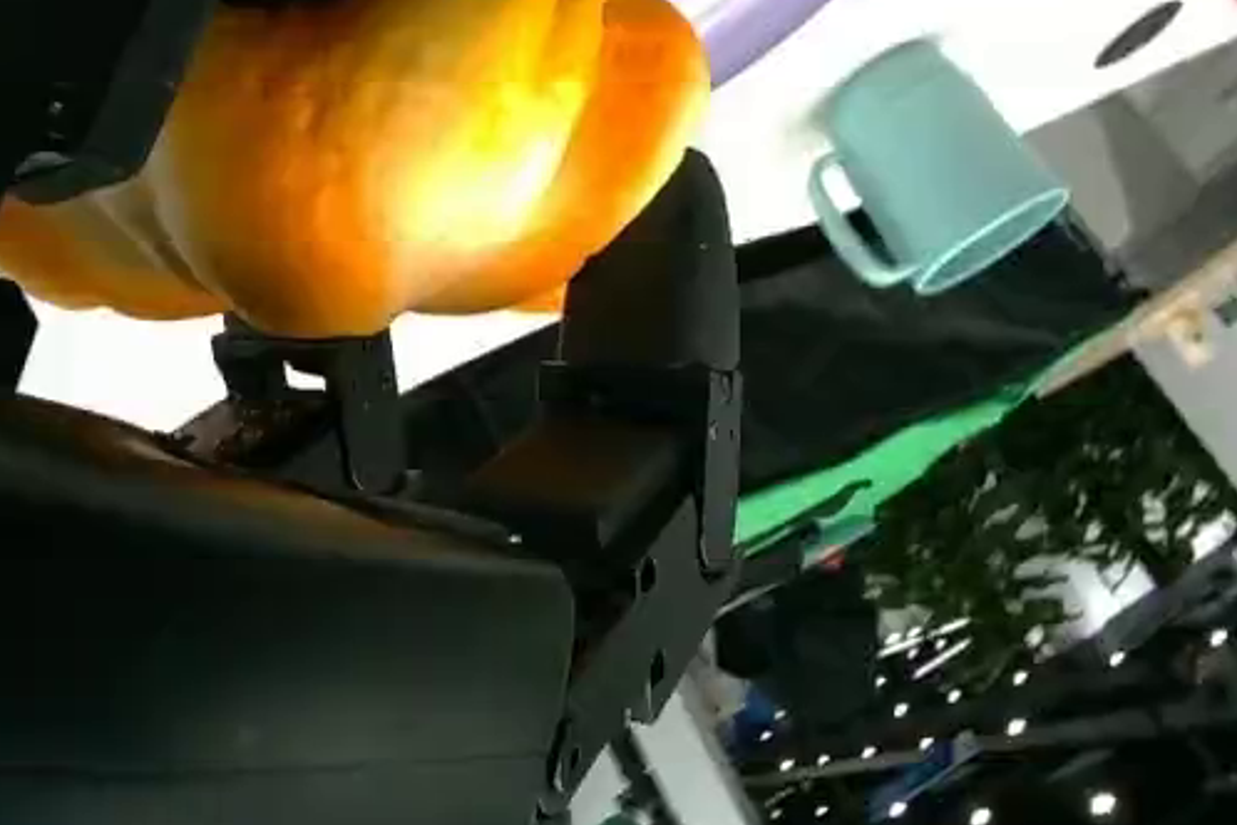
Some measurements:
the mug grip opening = 9 cm.
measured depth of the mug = 42 cm.
